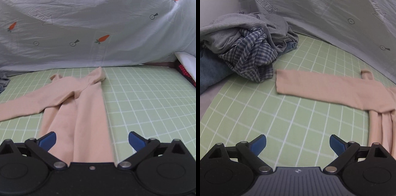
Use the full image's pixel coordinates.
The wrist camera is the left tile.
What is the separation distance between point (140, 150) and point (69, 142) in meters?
0.184

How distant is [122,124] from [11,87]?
523 mm

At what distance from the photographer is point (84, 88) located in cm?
33.2

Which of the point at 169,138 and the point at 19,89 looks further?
the point at 19,89

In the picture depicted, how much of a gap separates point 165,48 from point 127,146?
0.575 metres

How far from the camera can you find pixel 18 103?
0.337 m

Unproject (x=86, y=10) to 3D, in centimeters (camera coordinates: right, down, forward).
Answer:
(-4.6, -37.4, 36.9)

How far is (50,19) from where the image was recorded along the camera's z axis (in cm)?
37.6

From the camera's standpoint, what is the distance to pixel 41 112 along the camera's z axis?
0.308 meters

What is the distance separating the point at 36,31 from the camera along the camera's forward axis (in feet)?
1.340

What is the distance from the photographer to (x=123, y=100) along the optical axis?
1.166 feet

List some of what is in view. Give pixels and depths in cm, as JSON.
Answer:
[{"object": "green checked sheet", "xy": [151, 108], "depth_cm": 32.5}]

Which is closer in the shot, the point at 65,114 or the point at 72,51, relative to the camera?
the point at 65,114

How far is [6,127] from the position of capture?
0.254 meters

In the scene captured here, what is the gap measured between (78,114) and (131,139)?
17.5cm

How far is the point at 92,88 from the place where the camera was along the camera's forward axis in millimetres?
336

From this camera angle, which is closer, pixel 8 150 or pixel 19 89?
pixel 8 150

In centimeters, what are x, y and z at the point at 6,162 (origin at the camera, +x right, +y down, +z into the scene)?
(-5.5, 3.8, 4.2)
